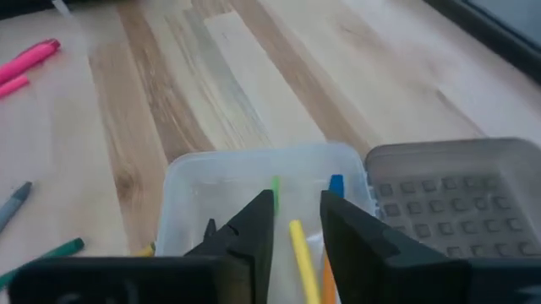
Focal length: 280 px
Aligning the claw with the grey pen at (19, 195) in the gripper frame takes 0.21 metres left and 0.05 metres down.
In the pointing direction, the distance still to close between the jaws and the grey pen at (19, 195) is 0.09 metres.
